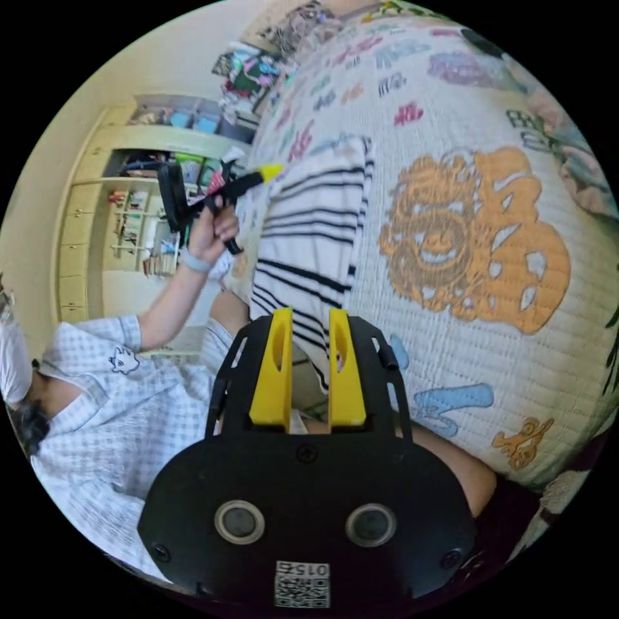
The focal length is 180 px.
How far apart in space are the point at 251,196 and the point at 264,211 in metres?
0.201

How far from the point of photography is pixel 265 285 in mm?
381

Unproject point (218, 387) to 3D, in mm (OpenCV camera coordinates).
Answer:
(-40, 31, 69)

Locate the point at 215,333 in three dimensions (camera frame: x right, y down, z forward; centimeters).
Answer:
(-31.2, 5.9, 54.4)

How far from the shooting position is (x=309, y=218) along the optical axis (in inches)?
10.30

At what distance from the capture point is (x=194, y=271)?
0.298 meters

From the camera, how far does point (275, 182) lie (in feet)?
1.226

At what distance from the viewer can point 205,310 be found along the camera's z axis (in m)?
2.537

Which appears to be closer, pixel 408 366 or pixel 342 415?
pixel 342 415

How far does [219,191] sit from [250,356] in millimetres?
293

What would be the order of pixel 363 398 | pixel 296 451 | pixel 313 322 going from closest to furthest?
pixel 296 451 → pixel 363 398 → pixel 313 322

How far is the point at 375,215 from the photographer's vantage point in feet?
0.556

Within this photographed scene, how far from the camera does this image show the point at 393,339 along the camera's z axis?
0.156 metres

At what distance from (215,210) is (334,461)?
0.335m

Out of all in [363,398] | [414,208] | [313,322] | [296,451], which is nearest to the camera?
[296,451]

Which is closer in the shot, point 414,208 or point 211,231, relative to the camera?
point 414,208

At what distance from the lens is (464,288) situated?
0.106 meters

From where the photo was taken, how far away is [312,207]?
10.09 inches

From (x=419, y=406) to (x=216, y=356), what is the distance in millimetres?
523

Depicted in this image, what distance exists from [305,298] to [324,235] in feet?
0.303

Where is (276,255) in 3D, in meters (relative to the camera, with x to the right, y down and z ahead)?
(-0.066, -0.118, 0.344)

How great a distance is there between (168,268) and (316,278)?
2375 mm

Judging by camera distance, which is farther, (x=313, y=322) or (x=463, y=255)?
(x=313, y=322)
